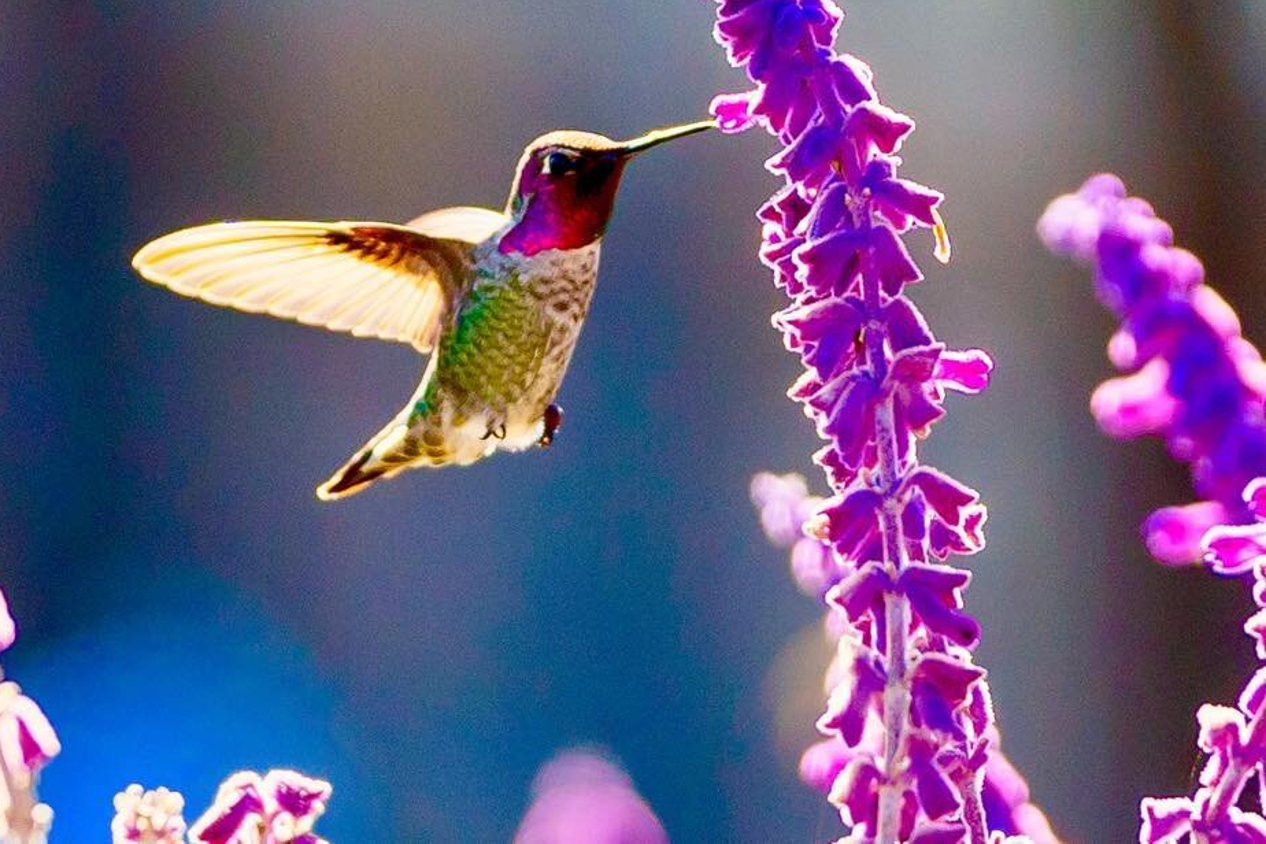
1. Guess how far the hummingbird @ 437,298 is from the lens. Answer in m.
0.381m.
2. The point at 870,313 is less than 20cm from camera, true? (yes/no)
No.
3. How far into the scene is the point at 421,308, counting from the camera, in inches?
15.3in.
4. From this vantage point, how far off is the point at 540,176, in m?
0.347m.
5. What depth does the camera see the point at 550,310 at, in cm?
35.7cm.
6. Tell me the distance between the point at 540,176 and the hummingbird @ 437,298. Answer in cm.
4.5cm.
